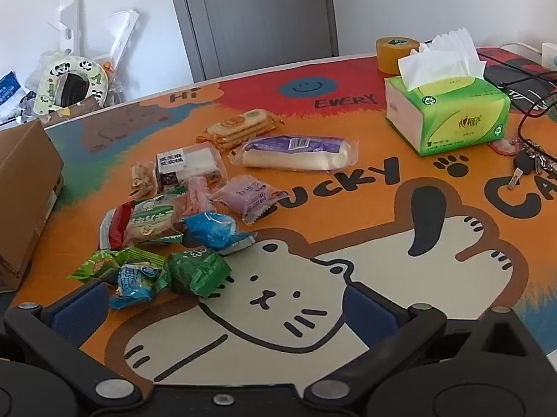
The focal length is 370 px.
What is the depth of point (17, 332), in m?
0.072
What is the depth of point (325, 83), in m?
0.565
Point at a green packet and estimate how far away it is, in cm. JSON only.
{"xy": [198, 272], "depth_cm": 26.0}
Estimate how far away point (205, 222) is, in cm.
30.4
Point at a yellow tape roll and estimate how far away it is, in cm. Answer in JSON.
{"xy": [391, 48], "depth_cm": 52.9}
